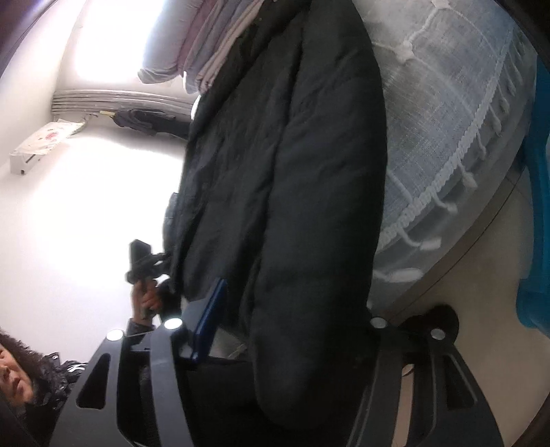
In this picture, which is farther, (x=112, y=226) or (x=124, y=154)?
(x=124, y=154)

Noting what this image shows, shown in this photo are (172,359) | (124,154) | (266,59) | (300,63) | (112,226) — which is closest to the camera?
(172,359)

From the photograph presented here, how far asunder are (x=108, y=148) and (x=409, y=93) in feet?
7.794

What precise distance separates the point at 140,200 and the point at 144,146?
742mm

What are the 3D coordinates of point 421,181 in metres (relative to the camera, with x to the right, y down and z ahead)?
(0.058, -0.019, 0.068)

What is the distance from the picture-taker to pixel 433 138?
6.2 cm

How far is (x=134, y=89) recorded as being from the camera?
1537 millimetres

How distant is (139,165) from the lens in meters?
1.663

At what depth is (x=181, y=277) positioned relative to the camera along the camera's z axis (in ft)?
0.925

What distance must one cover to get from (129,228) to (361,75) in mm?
1719

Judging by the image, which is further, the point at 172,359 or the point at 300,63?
the point at 300,63

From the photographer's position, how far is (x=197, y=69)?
65.1cm

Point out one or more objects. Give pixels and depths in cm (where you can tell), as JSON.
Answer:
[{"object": "blue bin", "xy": [540, 224]}, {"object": "fringed bedspread", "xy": [447, 144], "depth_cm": 5.6}]

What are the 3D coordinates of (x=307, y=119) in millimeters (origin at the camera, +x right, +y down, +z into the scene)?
(19, -65, 111)

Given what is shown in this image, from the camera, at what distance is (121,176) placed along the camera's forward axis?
1.492 meters

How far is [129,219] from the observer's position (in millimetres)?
1378

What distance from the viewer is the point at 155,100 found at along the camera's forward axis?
1684mm

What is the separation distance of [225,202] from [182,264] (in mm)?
127
